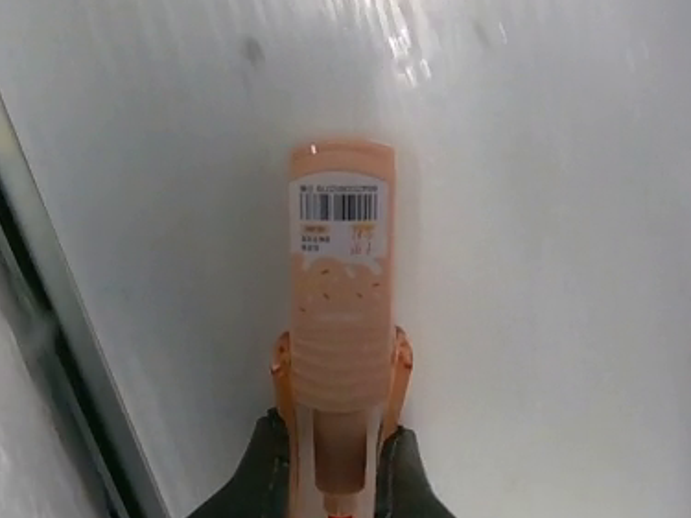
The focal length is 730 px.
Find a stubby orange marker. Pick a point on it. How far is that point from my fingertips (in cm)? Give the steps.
Where the fingertips would meet: at (341, 441), depth ~ 14.9 cm
Stubby orange marker: at (343, 354), depth ~ 13.3 cm
Forward = object depth - fingertip depth = 13.3 - 14.9 = -1.6 cm
Right of the fingertips ~ 0.1 cm
Down from the fingertips ~ -1.8 cm
Total distance = sqrt(forward**2 + right**2 + down**2) = sqrt((-1.6)**2 + 0.1**2 + (-1.8)**2) = 2.4 cm
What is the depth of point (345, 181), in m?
0.128
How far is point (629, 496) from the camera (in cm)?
16.6
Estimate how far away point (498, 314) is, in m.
0.148
